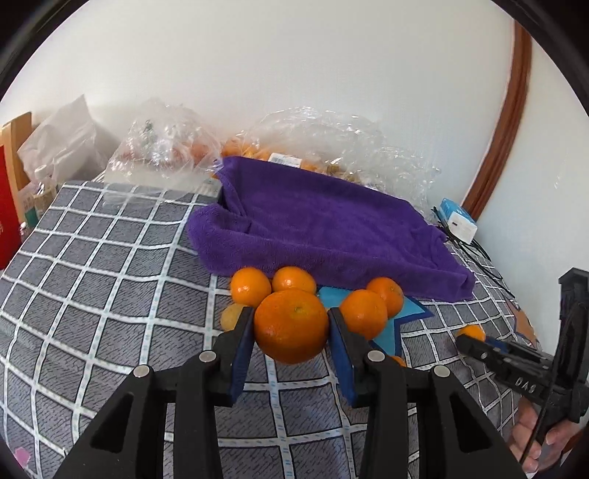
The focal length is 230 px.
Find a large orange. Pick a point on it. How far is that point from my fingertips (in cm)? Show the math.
Where the fingertips would meet: at (291, 314), depth ~ 13.1 cm
Large orange: at (291, 325), depth ~ 9.9 cm
Ahead = object depth - fingertip depth = 9.9 - 13.1 = -3.2 cm
Right of the fingertips ~ 0.0 cm
Down from the fingertips ~ -0.3 cm
Distance = sqrt(ahead**2 + right**2 + down**2) = sqrt((-3.2)**2 + 0.0**2 + (-0.3)**2) = 3.2 cm
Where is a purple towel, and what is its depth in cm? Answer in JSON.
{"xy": [346, 233], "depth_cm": 28.8}
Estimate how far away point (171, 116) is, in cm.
27.9
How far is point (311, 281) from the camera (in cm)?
17.8
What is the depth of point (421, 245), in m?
0.327
